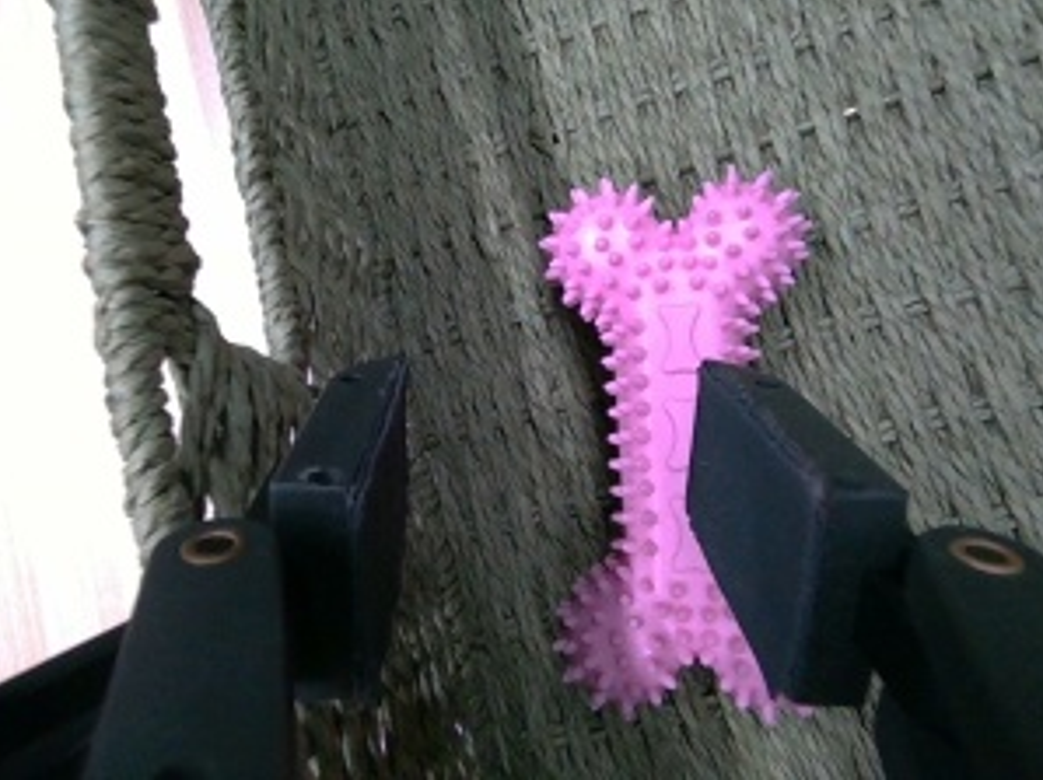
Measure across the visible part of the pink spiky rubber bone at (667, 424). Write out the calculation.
Actual size ~ 10.2 cm
Edges: (655, 699), (676, 220)
Size in the image = sqrt((676 - 655)**2 + (699 - 220)**2) = 479 px
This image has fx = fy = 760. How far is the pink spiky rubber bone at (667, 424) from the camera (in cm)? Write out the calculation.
Depth = focal length * actual size / size in the image = 760 * 10.2 / 479 = 16.2 cm
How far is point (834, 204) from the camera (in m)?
0.185
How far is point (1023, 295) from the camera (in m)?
0.175
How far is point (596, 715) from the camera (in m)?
0.183
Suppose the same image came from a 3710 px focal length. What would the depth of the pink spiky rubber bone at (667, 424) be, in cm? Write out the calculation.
Depth = focal length * actual size / size in the image = 3710 * 10.2 / 479 = 79.0 cm
